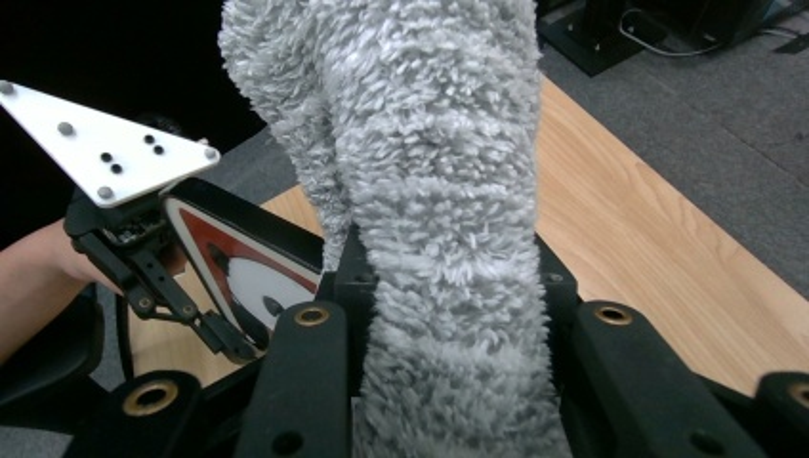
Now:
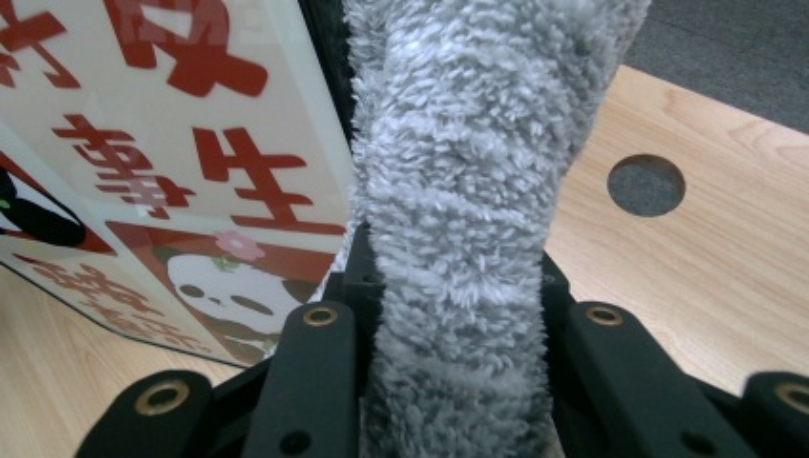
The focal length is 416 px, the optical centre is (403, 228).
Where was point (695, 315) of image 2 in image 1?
out of view
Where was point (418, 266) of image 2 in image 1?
moved
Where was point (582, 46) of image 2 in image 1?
moved
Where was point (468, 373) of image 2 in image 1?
moved
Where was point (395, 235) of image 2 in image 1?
moved
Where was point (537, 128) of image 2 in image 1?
moved
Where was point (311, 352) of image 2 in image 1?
on the gripper
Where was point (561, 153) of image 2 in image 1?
moved
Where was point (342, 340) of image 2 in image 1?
on the gripper
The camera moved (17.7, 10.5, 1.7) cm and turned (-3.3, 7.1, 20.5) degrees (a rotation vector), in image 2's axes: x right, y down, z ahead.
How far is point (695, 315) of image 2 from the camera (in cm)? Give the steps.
In image 1: out of view, so can't triangulate
Depth: about 25.7 cm
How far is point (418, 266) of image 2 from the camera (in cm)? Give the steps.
In image 1: it moved, so can't triangulate
Depth: about 7.4 cm
